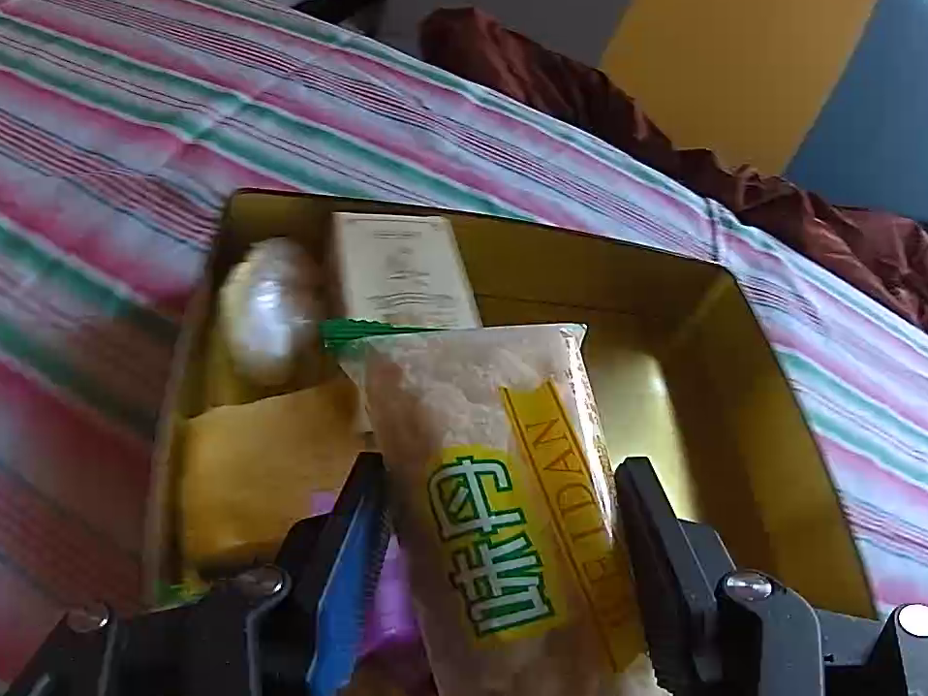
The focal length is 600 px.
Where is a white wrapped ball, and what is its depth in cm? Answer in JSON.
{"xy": [268, 301], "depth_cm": 21.9}
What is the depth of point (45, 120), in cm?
28.9
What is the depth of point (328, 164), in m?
0.351
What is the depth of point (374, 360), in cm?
11.0
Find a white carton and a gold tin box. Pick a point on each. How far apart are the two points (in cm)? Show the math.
White carton: pixel (402, 269), depth ≈ 24.1 cm
Gold tin box: pixel (780, 398), depth ≈ 28.2 cm
Offset in the image plane ≈ 19.5 cm
Depth offset = 28.2 - 24.1 = 4.1 cm
Distance = √(offset in the image plane² + depth offset²) = √(19.5² + 4.1²) = 19.9 cm
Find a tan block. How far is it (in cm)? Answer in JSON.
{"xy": [258, 472], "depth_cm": 18.3}
